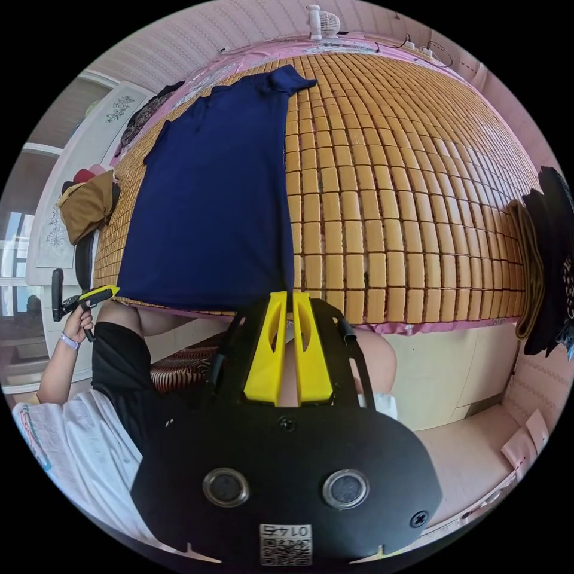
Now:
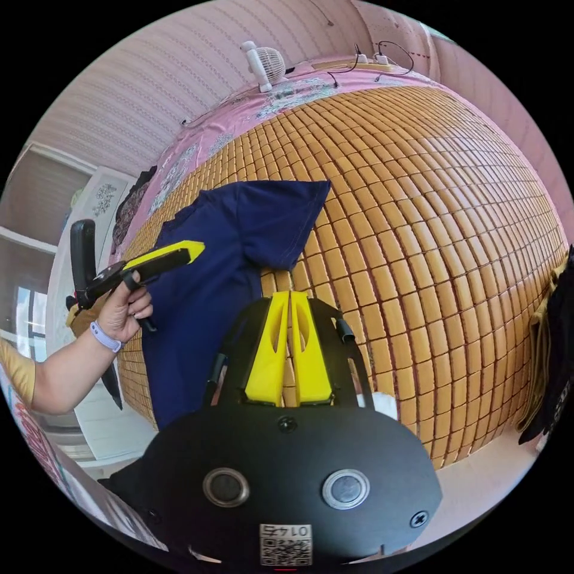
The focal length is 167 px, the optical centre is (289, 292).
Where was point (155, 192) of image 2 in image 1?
[182, 95]
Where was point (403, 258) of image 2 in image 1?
[395, 117]
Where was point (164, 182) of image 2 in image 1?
[195, 87]
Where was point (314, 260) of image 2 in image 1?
[332, 107]
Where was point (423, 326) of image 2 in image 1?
[410, 148]
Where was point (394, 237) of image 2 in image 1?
[391, 109]
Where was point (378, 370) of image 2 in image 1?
[375, 163]
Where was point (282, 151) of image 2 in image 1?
[320, 68]
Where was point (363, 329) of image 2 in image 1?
[363, 138]
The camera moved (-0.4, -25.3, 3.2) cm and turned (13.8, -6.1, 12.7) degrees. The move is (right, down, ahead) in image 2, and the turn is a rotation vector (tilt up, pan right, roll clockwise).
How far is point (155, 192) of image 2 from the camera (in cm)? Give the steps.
In image 1: (182, 95)
Lens distortion: too large to triangulate
Depth ≈ 64.4 cm
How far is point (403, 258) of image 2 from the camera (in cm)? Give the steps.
In image 1: (395, 117)
Lens distortion: too large to triangulate
Depth ≈ 17.8 cm
